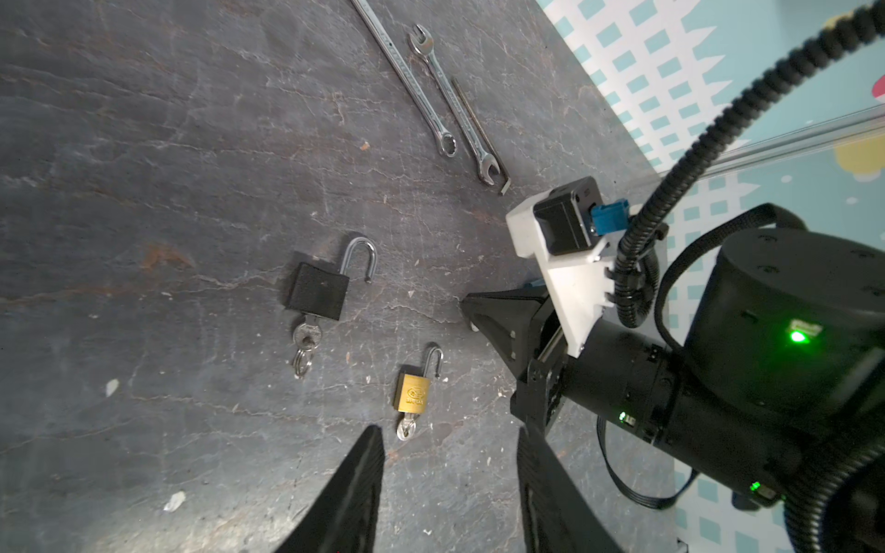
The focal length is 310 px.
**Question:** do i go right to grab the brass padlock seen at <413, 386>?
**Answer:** Nope.

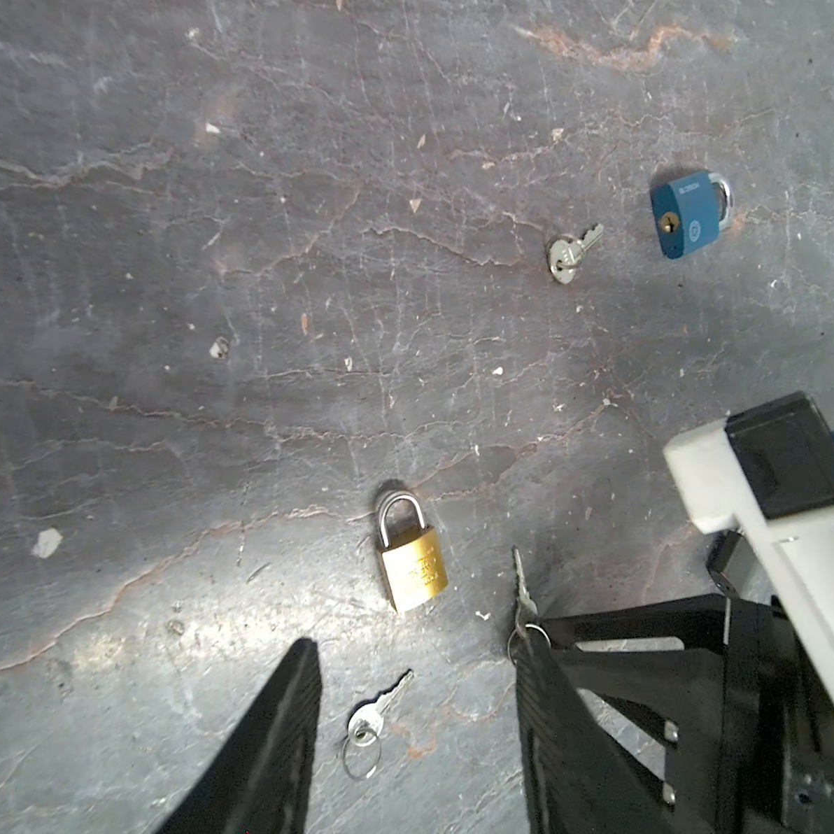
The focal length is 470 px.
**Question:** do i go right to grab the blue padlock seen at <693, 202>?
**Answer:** Yep.

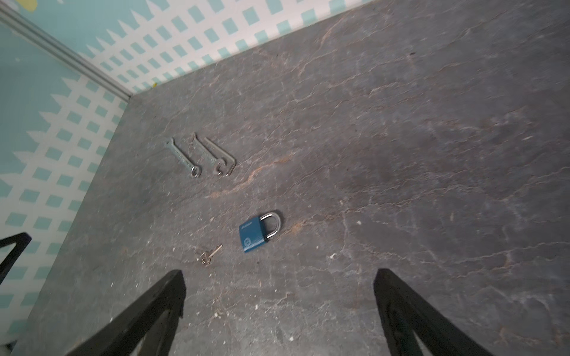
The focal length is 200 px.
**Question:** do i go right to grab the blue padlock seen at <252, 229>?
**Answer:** Nope.

